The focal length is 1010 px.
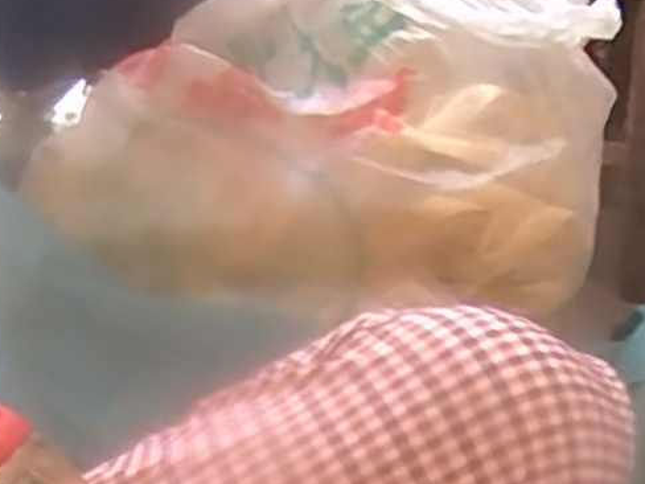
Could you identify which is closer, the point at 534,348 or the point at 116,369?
the point at 534,348

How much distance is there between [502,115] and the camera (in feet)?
2.450

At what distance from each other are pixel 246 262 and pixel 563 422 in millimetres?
399

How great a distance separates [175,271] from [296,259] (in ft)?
0.297

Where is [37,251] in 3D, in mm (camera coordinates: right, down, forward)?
(-208, 7, 729)

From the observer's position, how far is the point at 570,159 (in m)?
0.731

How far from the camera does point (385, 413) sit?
347 mm

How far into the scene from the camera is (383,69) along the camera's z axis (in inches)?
28.08

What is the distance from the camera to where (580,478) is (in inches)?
13.55

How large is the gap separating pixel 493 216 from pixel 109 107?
29.2 cm

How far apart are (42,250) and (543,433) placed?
480 mm

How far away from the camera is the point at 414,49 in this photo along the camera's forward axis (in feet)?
2.330

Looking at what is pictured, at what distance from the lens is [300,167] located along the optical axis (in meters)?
0.711

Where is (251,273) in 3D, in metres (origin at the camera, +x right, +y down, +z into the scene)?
(-0.050, 0.022, 0.716)

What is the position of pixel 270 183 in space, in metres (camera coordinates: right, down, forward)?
(-0.037, -0.041, 0.706)

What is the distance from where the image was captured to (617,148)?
1.050 meters

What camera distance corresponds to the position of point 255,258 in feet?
2.343

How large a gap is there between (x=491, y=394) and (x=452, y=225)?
0.358m

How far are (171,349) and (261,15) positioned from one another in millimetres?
244

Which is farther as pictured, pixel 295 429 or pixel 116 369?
pixel 116 369

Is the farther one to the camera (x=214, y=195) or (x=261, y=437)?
(x=214, y=195)
